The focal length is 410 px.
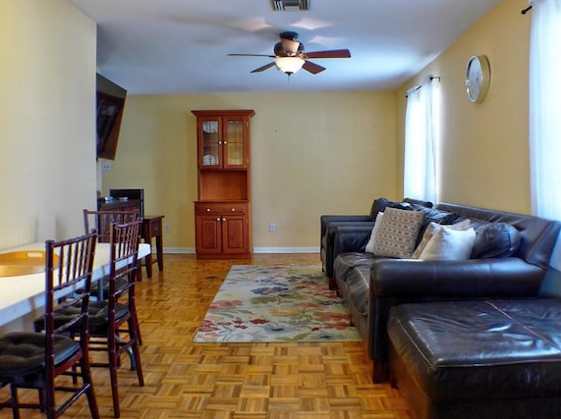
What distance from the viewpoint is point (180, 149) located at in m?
6.17

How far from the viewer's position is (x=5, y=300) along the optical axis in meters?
1.30

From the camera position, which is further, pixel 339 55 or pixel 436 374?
pixel 339 55

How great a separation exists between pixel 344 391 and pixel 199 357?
904 mm

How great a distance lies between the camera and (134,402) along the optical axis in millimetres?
1994

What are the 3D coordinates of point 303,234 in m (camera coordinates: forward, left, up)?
(6.16, -0.34, -0.37)

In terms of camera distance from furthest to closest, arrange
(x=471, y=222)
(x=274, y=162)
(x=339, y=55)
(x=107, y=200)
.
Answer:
(x=274, y=162)
(x=107, y=200)
(x=339, y=55)
(x=471, y=222)

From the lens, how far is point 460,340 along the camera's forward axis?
61.3 inches

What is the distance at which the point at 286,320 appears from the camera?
10.3 feet

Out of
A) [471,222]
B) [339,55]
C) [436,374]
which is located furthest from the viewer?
[339,55]

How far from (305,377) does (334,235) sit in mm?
1736

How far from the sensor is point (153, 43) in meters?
3.76

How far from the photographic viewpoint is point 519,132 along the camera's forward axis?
270 centimetres

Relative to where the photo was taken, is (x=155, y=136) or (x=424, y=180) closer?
(x=424, y=180)

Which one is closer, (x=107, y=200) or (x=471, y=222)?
(x=471, y=222)

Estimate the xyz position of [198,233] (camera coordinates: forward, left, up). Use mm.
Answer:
(5705, 1124, -325)

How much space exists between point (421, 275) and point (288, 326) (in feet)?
4.22

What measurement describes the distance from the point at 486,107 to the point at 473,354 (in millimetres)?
2316

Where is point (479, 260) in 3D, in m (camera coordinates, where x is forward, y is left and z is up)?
(2.12, -1.04, -0.27)

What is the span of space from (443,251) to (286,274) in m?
2.54

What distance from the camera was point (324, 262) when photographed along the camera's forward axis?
435 centimetres

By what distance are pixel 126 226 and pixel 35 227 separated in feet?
3.04

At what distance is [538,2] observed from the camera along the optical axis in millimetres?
2341
